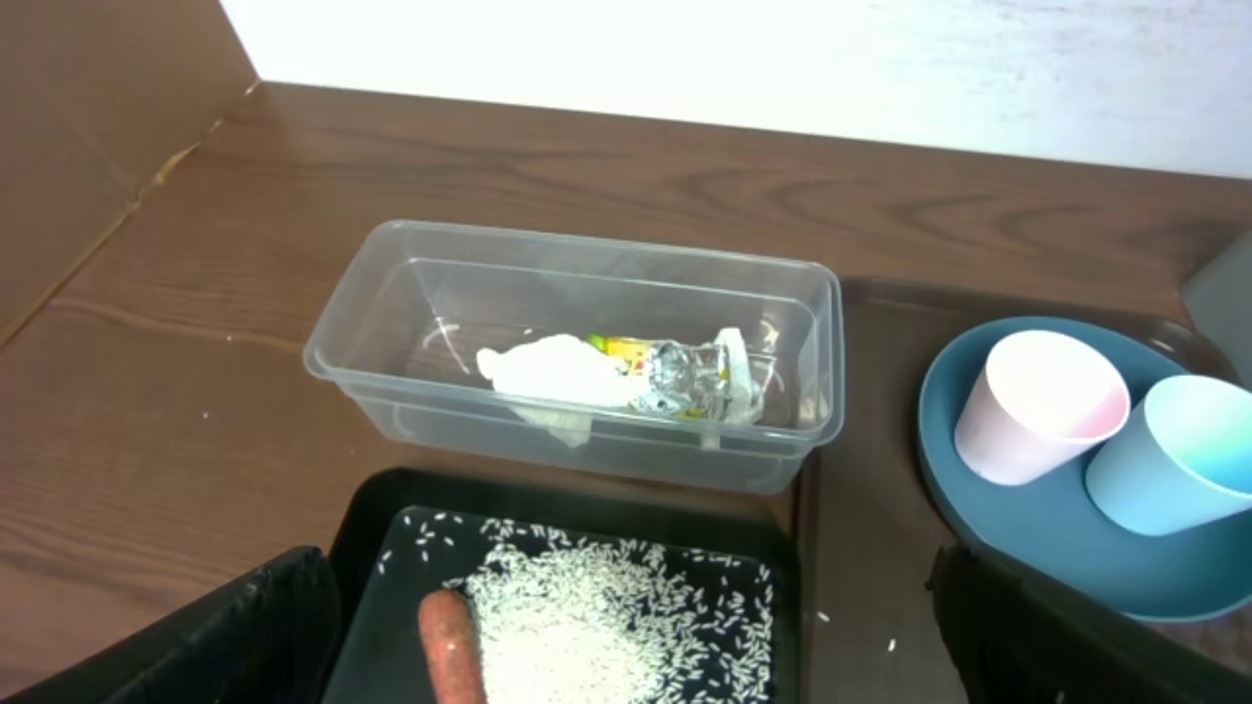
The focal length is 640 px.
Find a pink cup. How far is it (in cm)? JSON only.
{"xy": [1049, 397], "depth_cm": 38.0}
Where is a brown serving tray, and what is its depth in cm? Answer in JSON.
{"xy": [875, 530], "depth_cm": 40.3}
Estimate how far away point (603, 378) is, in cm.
43.5
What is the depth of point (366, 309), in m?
0.433
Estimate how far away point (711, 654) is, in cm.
36.2
